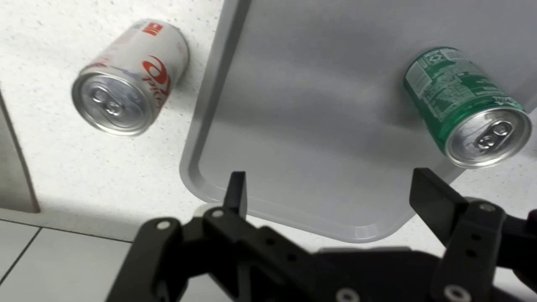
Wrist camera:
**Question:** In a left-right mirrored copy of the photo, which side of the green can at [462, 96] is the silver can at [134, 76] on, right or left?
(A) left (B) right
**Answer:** B

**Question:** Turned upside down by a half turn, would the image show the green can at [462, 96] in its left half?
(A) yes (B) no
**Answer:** A

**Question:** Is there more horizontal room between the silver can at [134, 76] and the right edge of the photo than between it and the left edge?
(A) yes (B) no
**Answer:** A

